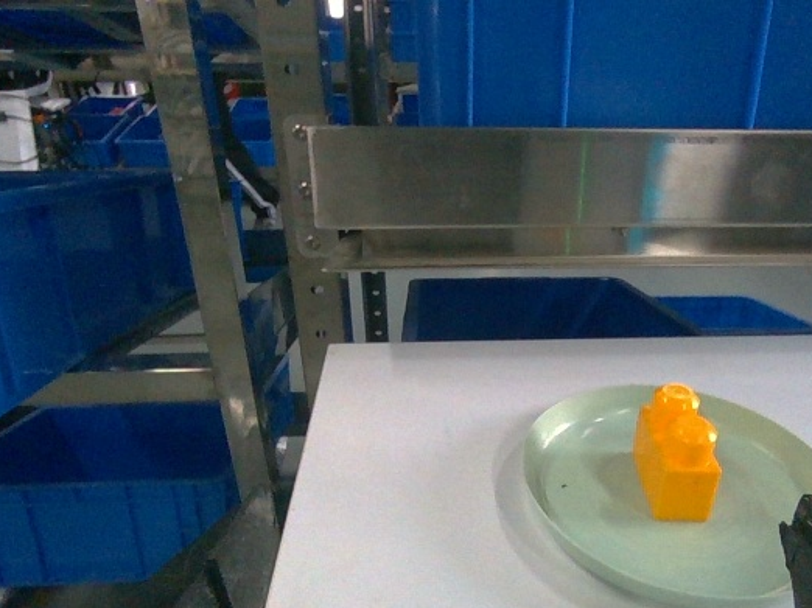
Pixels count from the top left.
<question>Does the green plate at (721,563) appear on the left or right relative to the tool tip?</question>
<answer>right</answer>
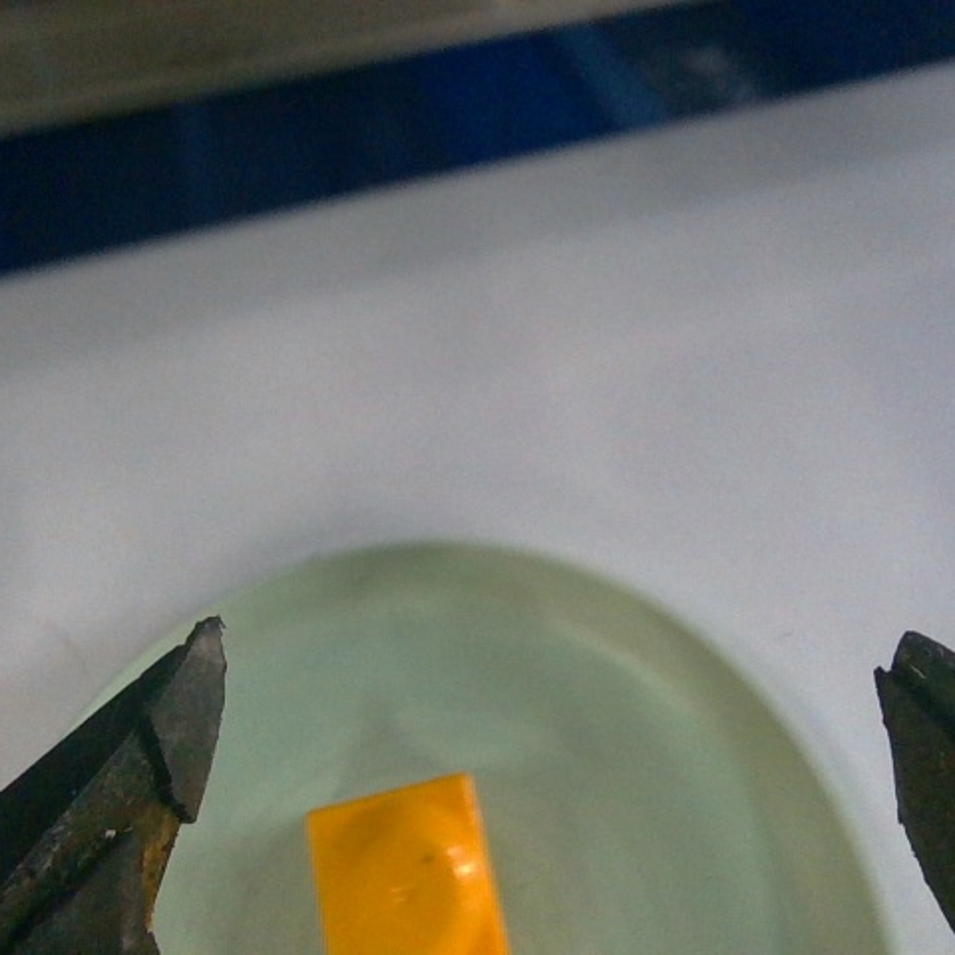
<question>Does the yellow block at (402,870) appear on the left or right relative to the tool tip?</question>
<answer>left</answer>
